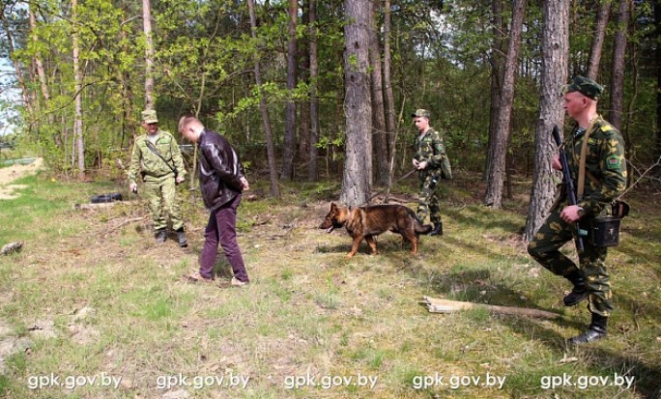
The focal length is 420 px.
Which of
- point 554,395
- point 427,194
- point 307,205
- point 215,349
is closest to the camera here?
point 554,395

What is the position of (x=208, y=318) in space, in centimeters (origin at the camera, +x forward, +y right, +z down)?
(447, -129, 125)

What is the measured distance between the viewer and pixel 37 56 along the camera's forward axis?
368 inches

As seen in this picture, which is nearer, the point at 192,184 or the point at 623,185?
the point at 623,185

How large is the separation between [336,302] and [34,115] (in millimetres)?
9594

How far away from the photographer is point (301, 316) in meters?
4.45

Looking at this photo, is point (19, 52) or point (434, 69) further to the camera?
point (434, 69)

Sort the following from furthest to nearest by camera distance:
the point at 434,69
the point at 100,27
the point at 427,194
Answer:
the point at 434,69
the point at 100,27
the point at 427,194

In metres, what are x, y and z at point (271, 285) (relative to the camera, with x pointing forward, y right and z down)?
(5.34, -0.75, 1.08)

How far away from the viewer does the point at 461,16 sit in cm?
1252

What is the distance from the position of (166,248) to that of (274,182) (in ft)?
15.4

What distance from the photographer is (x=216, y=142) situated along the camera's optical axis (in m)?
4.99

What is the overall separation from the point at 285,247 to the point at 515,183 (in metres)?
10.4

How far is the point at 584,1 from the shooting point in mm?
12930

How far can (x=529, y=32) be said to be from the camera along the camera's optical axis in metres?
12.9

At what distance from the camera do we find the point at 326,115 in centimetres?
1708

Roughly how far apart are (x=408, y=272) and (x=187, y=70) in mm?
6329

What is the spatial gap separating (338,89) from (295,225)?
7.86 meters

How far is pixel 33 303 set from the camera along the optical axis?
4.88 metres

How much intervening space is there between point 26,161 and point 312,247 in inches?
962

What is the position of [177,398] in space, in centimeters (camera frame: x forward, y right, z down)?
(321, -116, 151)

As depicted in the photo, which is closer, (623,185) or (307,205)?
(623,185)

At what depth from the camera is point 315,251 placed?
6980mm
